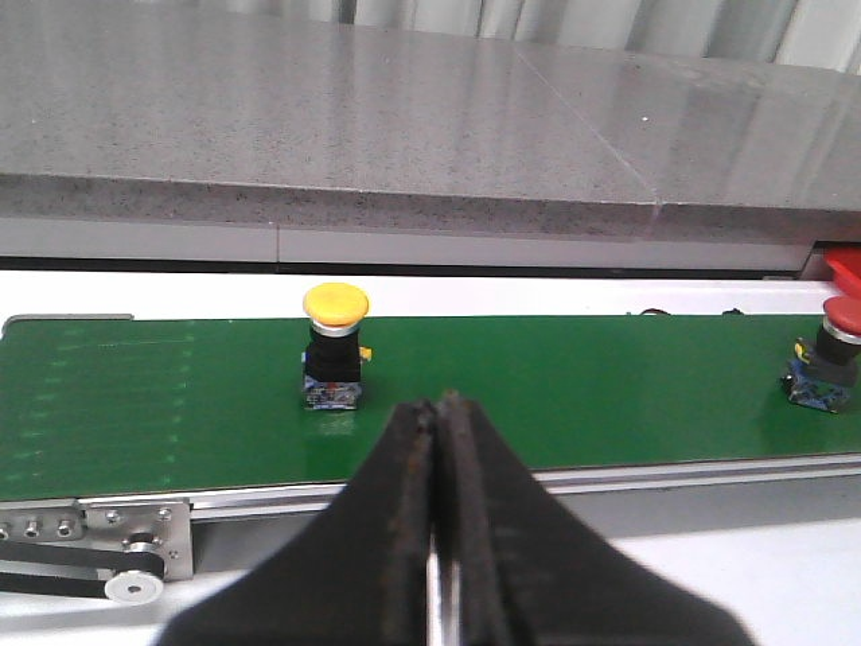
Going left to right through the image, is the red button located at 841,308 the first of the red button located at 841,308 and the yellow button located at 332,303 you would count?
Answer:
No
For someone standing behind the camera and facing the same way, is the red button located at 841,308 to their right or left of the yellow button located at 332,303?
Answer:
Right
